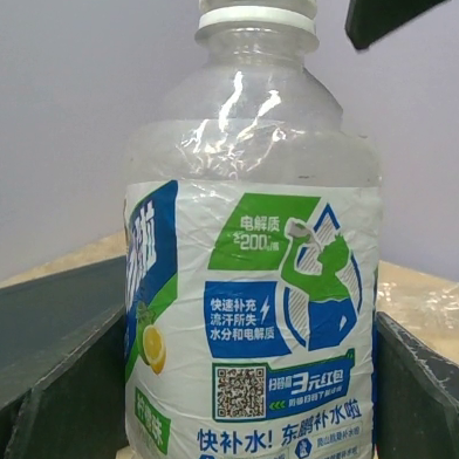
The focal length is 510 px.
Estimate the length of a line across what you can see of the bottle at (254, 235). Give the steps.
Physical size ≈ 5.8 cm
Edge pixels: (128, 235), (377, 235)
Size in pixels = 377 − 128 = 249 px
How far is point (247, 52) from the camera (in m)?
0.120
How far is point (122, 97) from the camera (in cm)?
82.5
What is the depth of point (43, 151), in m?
0.732
